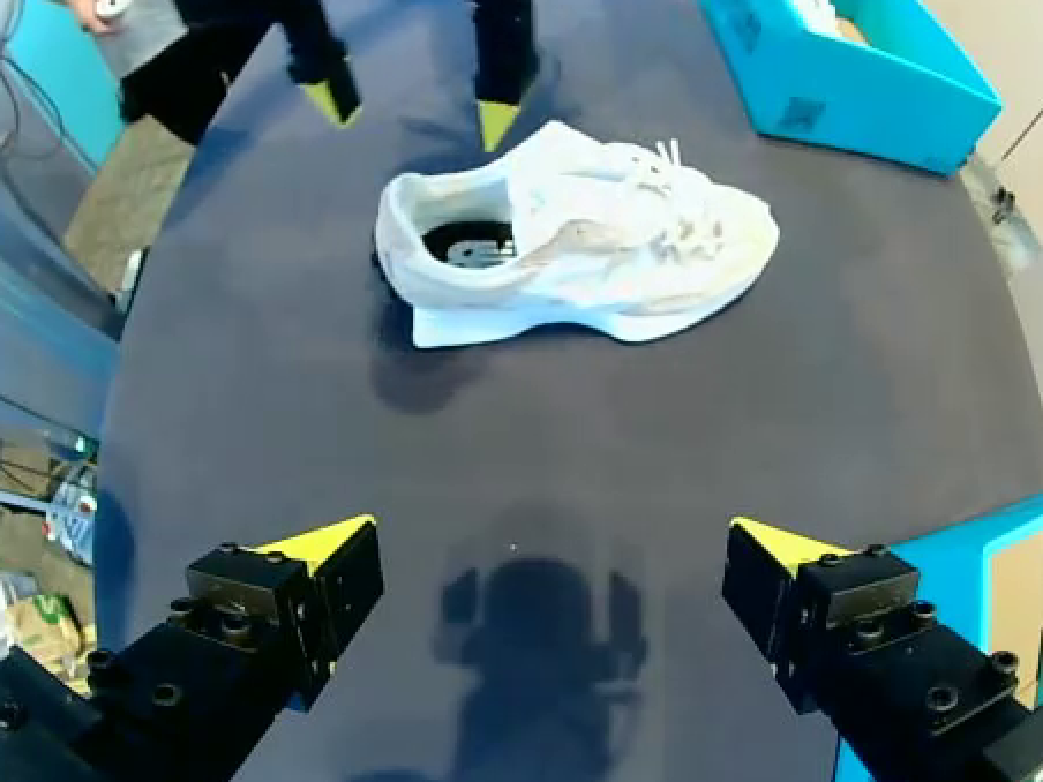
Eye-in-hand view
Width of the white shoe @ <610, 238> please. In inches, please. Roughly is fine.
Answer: ~5 inches
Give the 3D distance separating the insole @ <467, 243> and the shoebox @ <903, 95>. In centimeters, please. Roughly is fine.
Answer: ~46 centimeters
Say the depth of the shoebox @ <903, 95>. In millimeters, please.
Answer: ~351 millimeters
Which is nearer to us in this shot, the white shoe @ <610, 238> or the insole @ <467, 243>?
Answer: The white shoe
